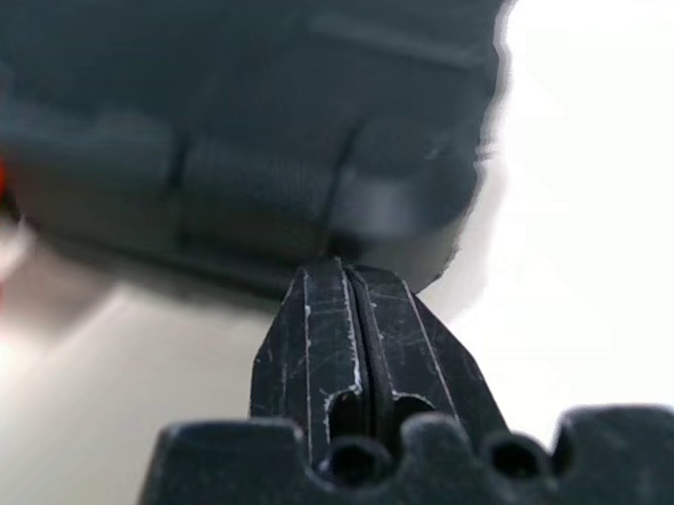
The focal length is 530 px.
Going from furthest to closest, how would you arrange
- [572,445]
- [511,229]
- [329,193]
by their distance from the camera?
[511,229]
[329,193]
[572,445]

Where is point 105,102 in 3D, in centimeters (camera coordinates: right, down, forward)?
(-5.4, -3.5, 12.0)

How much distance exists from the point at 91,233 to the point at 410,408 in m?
0.110

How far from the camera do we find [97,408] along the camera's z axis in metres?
0.132

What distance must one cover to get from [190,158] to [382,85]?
0.174 ft

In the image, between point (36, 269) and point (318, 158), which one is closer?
point (318, 158)

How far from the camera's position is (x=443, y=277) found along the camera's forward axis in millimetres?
164

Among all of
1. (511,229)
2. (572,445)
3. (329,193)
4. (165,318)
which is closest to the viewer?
(572,445)

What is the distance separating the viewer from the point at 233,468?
55 millimetres

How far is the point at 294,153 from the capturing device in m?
0.118

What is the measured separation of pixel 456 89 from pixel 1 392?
0.144 meters

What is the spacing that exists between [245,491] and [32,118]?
0.104 m

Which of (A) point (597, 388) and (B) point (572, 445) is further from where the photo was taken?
(A) point (597, 388)

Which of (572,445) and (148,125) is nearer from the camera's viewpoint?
(572,445)

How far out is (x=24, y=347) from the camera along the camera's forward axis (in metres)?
0.136

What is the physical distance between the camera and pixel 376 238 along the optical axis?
0.117 m

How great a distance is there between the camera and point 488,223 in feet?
0.583

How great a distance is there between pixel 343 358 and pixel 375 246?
5.3 centimetres

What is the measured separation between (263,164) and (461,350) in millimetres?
63

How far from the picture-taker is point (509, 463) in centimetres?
6.4

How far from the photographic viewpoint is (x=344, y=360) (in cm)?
6.7

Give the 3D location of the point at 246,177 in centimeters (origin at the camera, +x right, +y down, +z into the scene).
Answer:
(-2.0, -1.6, 11.4)

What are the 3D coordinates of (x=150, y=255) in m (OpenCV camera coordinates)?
(-0.052, 0.001, 0.144)
